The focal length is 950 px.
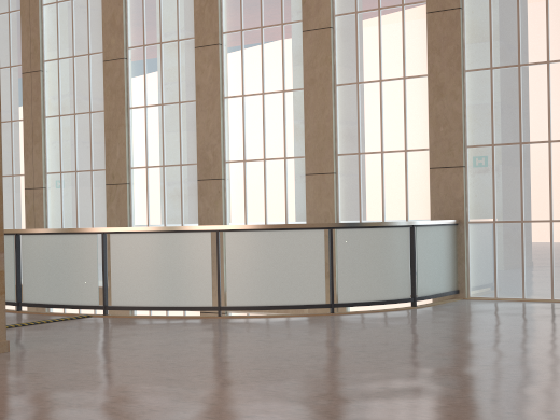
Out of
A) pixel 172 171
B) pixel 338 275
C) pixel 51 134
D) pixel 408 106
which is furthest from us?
pixel 51 134

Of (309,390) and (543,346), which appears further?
(543,346)

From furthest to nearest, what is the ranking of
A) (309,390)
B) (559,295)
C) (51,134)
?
(51,134) > (559,295) > (309,390)

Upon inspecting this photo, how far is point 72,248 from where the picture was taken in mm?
19201

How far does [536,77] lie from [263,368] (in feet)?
37.4

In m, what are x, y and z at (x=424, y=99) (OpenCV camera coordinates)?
(3.29, -2.51, 21.88)

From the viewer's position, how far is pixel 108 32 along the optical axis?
1056 inches

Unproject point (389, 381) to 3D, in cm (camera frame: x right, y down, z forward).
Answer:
(123, 194, 1079)

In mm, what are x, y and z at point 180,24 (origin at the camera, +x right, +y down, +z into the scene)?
(-2685, -4994, 25647)

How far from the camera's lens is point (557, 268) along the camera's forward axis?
2028 cm

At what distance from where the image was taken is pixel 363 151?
74.5 ft

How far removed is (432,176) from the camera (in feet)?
70.9

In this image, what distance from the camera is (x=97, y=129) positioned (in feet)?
89.4

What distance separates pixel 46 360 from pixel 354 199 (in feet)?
37.2

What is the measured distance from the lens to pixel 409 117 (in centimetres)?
2207

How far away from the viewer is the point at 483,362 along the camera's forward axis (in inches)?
477

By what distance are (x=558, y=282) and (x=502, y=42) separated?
5307 millimetres

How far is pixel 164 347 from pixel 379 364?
11.7 feet

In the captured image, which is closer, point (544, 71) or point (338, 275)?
point (338, 275)

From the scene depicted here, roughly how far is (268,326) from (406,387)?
6.29 meters

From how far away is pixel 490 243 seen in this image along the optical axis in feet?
69.1

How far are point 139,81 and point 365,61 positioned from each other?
23.0 ft

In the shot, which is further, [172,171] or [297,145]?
[172,171]
